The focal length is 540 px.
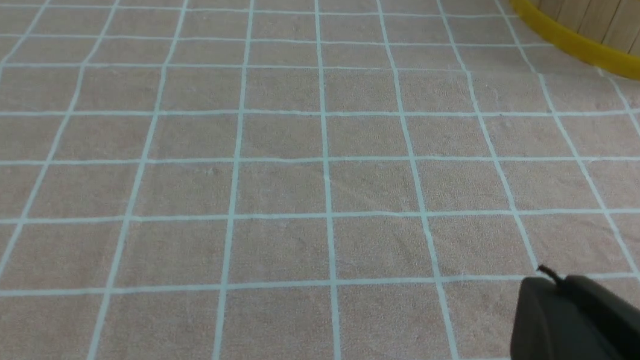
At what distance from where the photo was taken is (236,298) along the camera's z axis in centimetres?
23.3

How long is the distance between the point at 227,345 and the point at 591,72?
0.29 m

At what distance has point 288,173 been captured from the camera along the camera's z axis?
11.21 inches

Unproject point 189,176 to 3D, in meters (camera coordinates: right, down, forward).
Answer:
(-0.067, -0.002, 0.283)

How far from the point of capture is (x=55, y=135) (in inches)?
11.87

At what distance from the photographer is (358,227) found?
26.1 cm

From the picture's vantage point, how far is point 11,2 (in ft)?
1.30

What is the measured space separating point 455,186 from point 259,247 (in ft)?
0.35

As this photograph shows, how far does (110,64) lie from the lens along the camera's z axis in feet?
1.15

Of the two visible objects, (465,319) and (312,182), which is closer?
(465,319)

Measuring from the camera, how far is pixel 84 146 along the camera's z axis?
29.6 centimetres

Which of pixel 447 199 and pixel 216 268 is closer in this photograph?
pixel 216 268

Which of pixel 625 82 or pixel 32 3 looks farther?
pixel 32 3

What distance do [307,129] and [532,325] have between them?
0.22 metres

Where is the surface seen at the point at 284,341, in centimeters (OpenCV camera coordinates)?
(-1.4, 6.5, 22.0)

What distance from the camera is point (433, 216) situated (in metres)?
0.27

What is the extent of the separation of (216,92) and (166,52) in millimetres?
55

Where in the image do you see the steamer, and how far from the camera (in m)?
[617,24], 0.343 m
